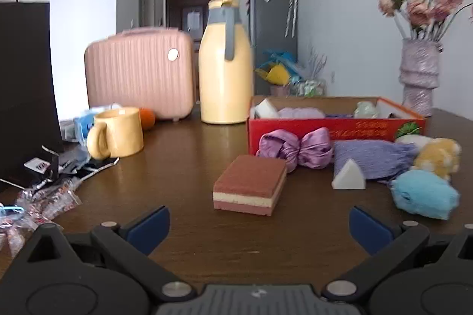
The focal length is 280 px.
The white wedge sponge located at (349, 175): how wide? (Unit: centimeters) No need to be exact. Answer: About 4 centimeters.
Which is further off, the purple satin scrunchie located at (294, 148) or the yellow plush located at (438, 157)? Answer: The purple satin scrunchie.
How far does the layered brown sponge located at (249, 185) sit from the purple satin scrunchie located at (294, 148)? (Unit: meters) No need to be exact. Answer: About 0.12 meters.
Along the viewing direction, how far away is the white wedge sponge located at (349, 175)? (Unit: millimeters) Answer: About 354 millimeters.
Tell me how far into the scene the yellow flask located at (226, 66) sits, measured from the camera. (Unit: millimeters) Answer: About 635 millimeters.
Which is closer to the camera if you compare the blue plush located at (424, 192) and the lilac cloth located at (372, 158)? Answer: The blue plush.
